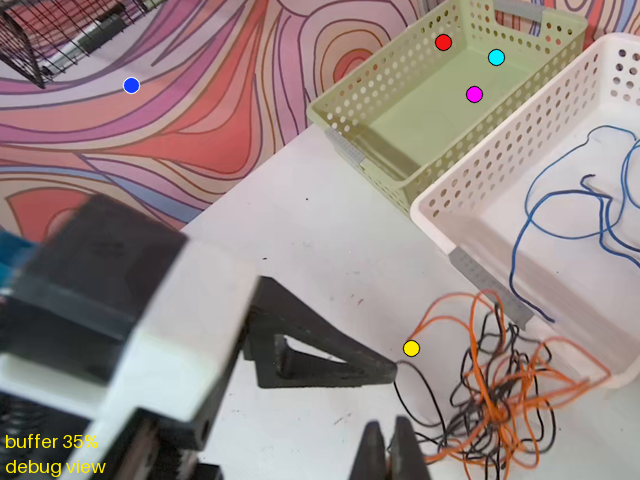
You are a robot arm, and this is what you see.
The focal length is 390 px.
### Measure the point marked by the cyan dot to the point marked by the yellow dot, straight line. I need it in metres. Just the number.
0.418

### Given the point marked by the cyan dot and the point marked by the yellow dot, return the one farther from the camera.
point marked by the cyan dot

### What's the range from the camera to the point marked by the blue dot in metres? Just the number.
0.566

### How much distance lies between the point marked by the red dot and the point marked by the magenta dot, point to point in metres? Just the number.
0.099

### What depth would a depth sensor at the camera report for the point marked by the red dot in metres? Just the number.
0.551

